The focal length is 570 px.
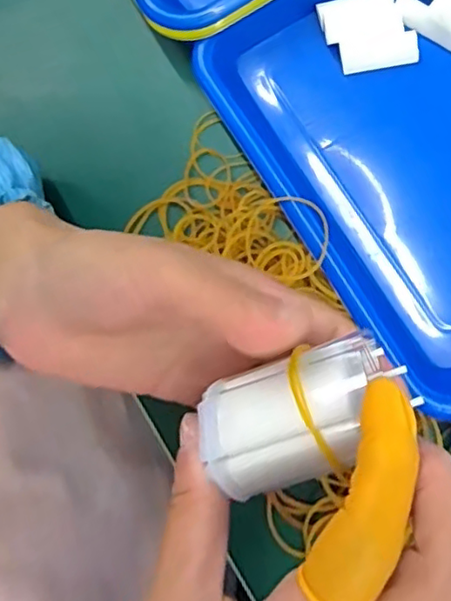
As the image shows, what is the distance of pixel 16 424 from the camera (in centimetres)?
28.5

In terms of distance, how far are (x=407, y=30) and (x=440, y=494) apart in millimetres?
236

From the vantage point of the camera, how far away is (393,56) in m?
0.297

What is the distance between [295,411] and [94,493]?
13.8cm

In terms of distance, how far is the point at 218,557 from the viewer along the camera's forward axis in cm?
21.9

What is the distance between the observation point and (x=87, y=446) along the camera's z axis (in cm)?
32.3

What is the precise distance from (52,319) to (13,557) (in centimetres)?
8.6

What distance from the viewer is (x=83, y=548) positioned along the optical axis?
293 millimetres

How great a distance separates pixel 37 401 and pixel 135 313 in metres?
0.099

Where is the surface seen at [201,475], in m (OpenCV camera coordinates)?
(-0.004, 0.053, 0.224)

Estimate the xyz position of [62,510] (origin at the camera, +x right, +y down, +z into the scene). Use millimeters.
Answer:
(-60, 77, 292)

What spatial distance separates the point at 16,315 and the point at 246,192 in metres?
0.131

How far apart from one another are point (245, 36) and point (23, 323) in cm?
19.1

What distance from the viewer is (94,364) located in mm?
258

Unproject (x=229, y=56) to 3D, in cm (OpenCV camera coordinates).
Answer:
(0.1, -14.2, 31.7)

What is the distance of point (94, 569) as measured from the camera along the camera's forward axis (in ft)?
0.961

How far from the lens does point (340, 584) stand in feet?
0.575

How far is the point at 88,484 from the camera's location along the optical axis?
1.024ft
